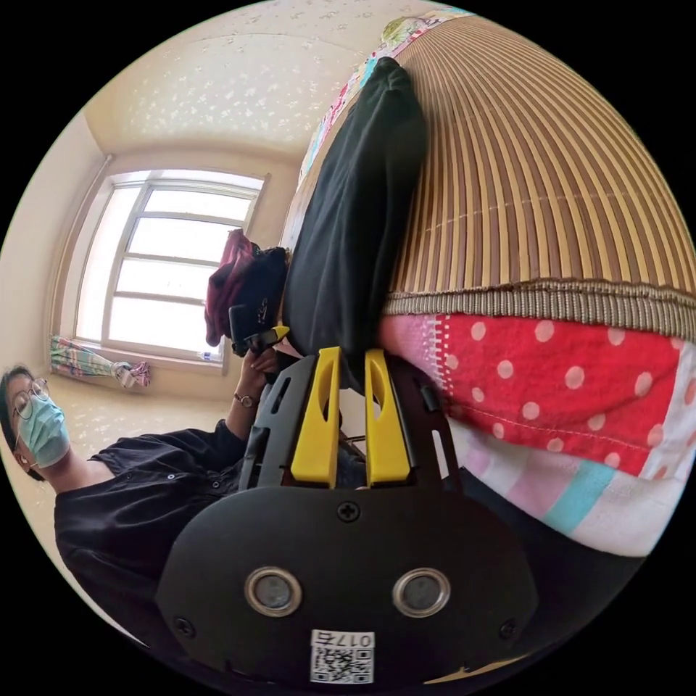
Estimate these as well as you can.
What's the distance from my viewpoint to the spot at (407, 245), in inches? 4.7 in.
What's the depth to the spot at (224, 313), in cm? 54.9 cm.
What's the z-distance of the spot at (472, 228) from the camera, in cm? 7.6 cm.
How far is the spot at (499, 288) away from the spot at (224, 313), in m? 0.662 m.
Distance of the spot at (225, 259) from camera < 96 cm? Yep.
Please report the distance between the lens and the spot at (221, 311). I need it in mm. 537 mm.
